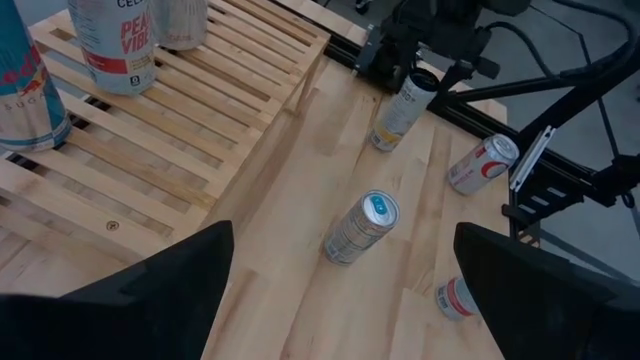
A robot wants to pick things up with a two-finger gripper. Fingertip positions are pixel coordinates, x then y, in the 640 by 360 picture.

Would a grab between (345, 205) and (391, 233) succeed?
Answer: Yes

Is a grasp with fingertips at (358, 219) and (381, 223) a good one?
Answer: No

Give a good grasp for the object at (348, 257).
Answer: [[348, 198], [389, 241]]

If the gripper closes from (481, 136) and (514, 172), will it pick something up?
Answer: Yes

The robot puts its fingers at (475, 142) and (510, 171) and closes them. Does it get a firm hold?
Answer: Yes

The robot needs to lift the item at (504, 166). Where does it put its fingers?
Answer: [[475, 139], [509, 175]]

